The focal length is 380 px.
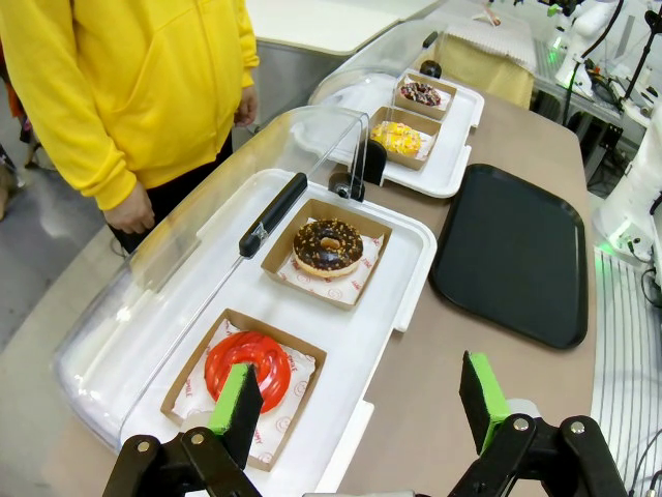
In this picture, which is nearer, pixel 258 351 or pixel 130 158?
pixel 258 351

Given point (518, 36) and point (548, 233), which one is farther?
point (518, 36)

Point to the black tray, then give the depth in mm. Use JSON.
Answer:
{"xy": [513, 253], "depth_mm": 555}

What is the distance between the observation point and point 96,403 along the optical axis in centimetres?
22.1

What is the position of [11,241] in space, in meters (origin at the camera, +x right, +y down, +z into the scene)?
(-1.732, -0.067, 1.506)

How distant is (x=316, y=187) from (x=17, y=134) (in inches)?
91.89

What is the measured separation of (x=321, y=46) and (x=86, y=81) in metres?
0.792

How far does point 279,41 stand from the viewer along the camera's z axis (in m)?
1.037

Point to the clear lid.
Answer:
(207,223)

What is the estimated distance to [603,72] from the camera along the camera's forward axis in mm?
1366

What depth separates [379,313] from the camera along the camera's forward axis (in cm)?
46.9

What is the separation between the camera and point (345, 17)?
4.069 feet

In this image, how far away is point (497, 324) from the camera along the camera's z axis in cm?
47.3

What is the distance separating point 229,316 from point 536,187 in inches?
24.04

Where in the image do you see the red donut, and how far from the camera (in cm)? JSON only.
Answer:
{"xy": [272, 364], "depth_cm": 37.5}

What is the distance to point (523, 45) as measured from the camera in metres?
1.330

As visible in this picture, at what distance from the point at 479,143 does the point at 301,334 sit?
1.886 feet

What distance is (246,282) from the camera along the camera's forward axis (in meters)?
0.483

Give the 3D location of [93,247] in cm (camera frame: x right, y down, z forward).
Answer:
(-112.1, -2.9, 152.9)
